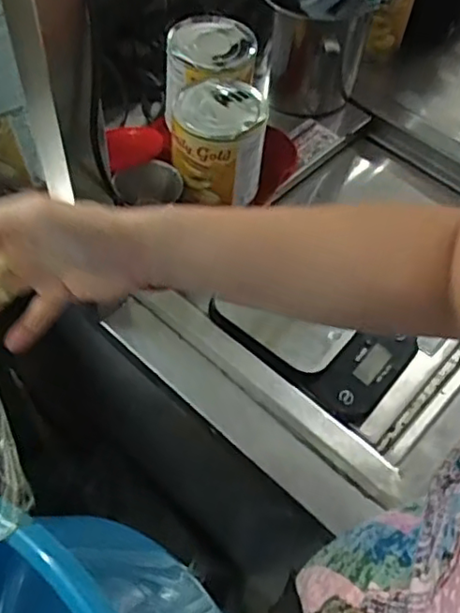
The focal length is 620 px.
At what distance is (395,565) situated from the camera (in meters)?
0.335

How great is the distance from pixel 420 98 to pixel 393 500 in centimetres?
54.5

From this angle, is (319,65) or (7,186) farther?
(319,65)

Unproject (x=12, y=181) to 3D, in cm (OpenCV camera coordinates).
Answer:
(-24.2, -13.7, 68.7)

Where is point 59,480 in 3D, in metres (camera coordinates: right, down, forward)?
(-0.250, 0.256, 0.889)

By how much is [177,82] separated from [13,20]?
1.080 feet

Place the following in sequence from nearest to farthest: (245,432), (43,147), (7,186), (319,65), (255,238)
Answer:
(255,238) < (43,147) < (245,432) < (7,186) < (319,65)

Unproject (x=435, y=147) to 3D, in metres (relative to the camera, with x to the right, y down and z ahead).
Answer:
(0.264, -0.203, 0.827)

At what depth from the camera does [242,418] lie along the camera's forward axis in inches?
22.51

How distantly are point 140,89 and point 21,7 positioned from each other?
433 mm

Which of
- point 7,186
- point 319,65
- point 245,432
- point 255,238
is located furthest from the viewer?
point 319,65

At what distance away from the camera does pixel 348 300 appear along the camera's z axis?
376 millimetres

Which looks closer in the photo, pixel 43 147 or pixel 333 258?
pixel 333 258

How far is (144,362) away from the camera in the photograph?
0.602m

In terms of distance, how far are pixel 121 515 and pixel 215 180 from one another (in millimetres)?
505

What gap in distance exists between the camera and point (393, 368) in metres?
0.623

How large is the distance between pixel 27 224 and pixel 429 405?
1.484ft

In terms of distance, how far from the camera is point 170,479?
2.806 ft

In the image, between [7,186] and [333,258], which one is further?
[7,186]

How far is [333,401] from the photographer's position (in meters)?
0.599

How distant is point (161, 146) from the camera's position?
729mm

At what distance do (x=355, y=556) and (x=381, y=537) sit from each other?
2.0 centimetres

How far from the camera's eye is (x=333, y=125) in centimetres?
81.9
